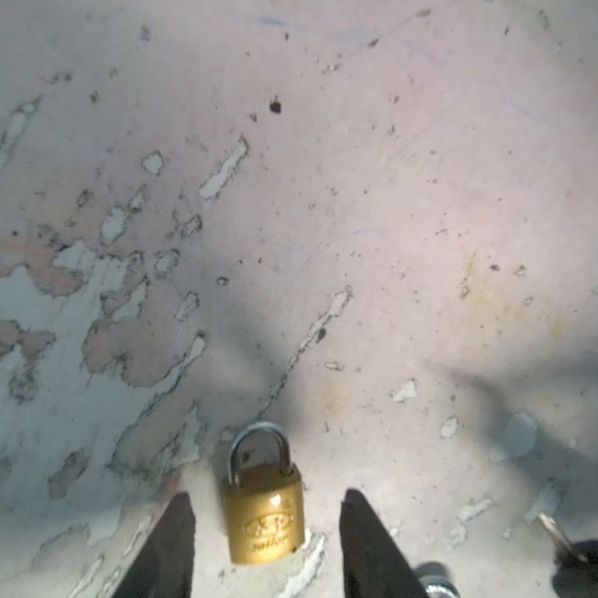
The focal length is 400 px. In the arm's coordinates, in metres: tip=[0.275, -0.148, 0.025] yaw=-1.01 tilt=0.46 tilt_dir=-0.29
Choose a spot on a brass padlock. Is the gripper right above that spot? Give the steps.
Brass padlock: at (265, 490)
Going straight down, the gripper lands at: (250, 491)
Gap right in the image ≈ 0.004 m
Gap up in the image ≈ 0.000 m
Image right, in the arm's axes = (cos(yaw), sin(yaw)) = (cos(-1.01), sin(-1.01)) = (0.532, -0.847)
Image up, in the arm's axes = (-sin(yaw), cos(yaw)) = (0.847, 0.532)
Move = gap right × image right + gap up × image up = 0.004 × (0.532, -0.847) + 0.000 × (0.847, 0.532) = (0.002, -0.003) m
Target = tip + move = (0.275, -0.148) + (0.002, -0.003) = (0.277, -0.151) m
Distance to move = √(0.002² + (-0.003)²) = 0.004 m
Lined up (within 0.02 m)? 0.004 < 0.02, so yes
